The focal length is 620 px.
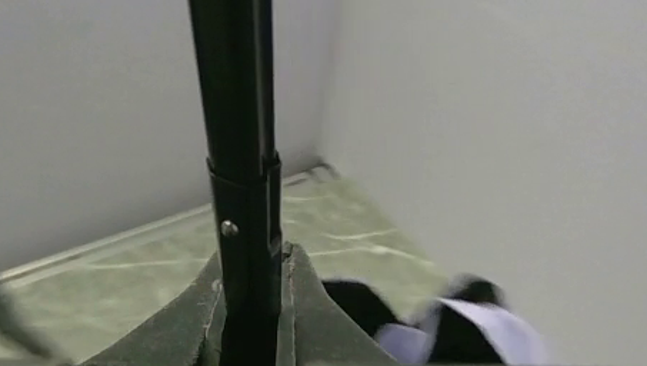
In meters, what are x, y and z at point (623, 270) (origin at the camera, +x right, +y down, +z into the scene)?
(0.258, 0.076, 0.549)

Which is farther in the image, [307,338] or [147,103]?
[147,103]

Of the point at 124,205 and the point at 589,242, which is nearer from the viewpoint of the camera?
the point at 589,242

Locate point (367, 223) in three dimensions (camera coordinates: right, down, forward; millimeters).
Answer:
(55, 52, 797)

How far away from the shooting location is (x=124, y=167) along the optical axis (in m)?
0.725

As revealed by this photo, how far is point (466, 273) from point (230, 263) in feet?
2.148

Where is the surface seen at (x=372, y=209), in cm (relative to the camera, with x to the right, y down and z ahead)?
(6.2, 3.4, 81.8)

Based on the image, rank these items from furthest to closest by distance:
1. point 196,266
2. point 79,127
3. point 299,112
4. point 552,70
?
point 299,112 > point 196,266 > point 79,127 > point 552,70

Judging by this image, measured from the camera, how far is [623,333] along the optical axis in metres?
0.566

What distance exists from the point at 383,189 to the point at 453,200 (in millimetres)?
125

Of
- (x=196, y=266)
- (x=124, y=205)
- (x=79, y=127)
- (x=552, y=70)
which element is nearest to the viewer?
(x=552, y=70)

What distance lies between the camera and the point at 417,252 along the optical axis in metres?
0.767

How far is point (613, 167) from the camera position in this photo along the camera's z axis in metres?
0.531

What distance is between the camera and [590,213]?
560 millimetres

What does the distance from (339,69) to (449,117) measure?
198mm

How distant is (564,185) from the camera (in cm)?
57.5

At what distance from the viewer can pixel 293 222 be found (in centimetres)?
78.1

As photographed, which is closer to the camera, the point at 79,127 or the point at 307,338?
the point at 307,338

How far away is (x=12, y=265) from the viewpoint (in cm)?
71.3

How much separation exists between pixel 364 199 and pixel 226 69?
2.534 feet

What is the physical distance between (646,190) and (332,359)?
50.1 cm

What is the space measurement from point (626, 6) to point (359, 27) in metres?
0.337

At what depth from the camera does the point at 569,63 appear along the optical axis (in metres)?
0.538
